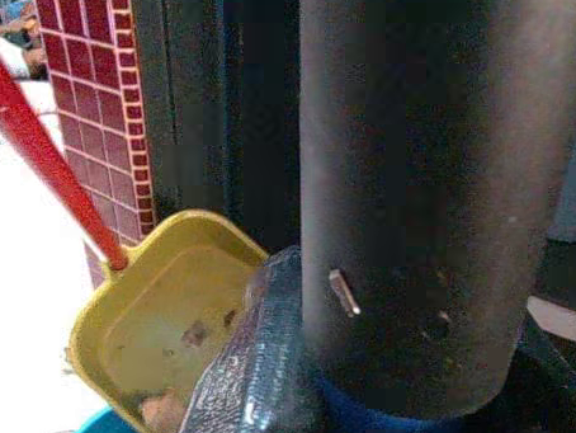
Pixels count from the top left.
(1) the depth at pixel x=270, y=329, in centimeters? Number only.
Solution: 6.5
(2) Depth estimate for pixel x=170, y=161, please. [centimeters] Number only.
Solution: 68.9
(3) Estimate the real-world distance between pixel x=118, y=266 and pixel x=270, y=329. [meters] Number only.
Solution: 0.527
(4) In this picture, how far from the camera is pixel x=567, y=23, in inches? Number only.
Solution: 1.9
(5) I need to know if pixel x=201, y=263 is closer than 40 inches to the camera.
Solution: yep
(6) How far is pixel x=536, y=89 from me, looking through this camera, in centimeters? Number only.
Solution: 4.9
